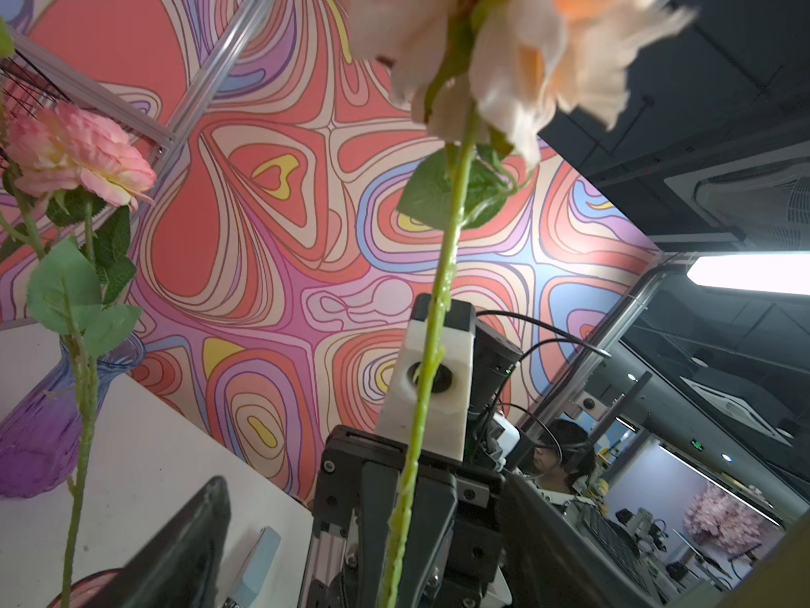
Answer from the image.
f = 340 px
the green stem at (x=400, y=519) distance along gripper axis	0.01m.
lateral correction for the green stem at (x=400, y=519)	Right.
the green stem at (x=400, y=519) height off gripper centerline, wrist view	Down 0.02m.
